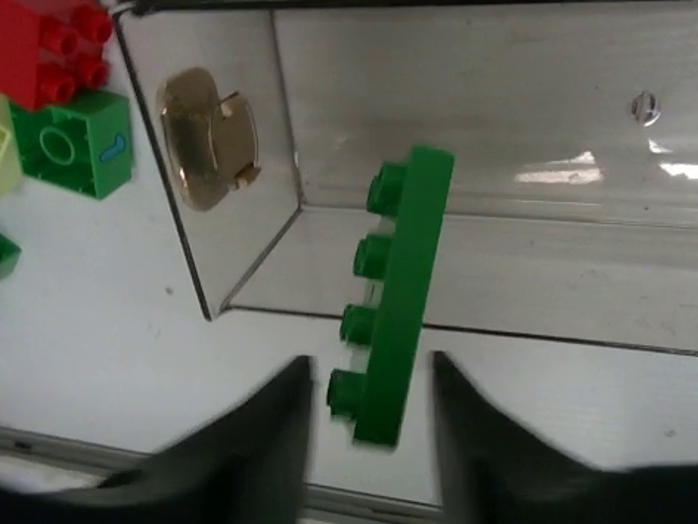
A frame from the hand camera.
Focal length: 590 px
Give the depth of the thin green lego near [393, 294] relative to the camera.

Judging by eye, the thin green lego near [393, 294] is 11.0 centimeters from the camera.

State how much farther from the camera point [667, 388] is than point [576, 167].

The depth of point [667, 388] exceeds that of point [576, 167] by 3.4 centimeters.

Please identify which of point [458, 269] and point [377, 247] is nearest the camera.

Comparing point [458, 269] and point [377, 247], the smaller distance from the camera belongs to point [377, 247].

hey which is further back, point [377, 360] or point [112, 47]

Seen from the camera, of point [377, 360] and point [112, 47] the further one is point [112, 47].

Depth of point [341, 390] from the viewer?

From the viewpoint of this photo, point [341, 390] is 11.3 centimeters away.

I want to know how far point [667, 388] is from the thin green lego near [393, 294].

The distance from point [667, 388] to the thin green lego near [393, 294] is 15.2 centimeters.

